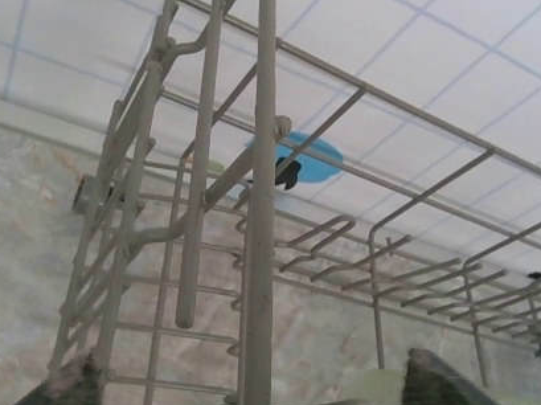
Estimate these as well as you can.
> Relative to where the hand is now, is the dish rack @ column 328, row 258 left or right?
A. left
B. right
B.
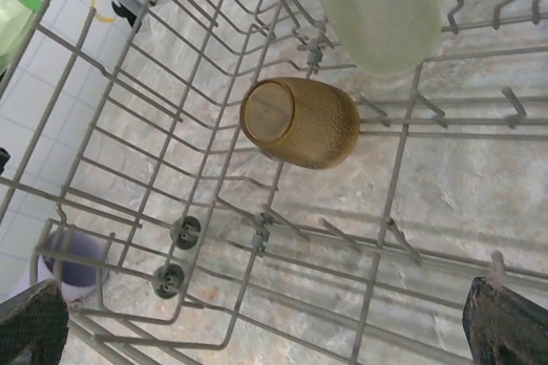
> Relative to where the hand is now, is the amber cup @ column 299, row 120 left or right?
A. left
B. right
B.
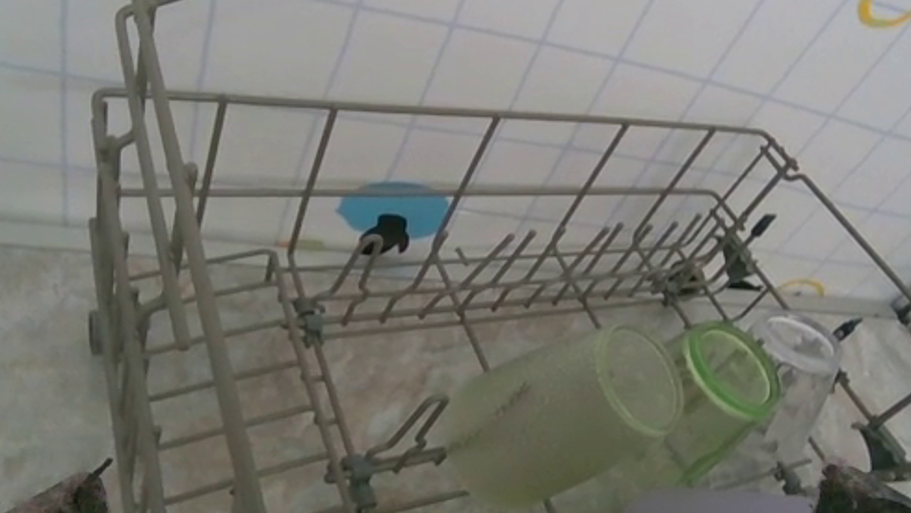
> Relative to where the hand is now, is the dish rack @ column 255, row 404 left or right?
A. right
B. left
B.
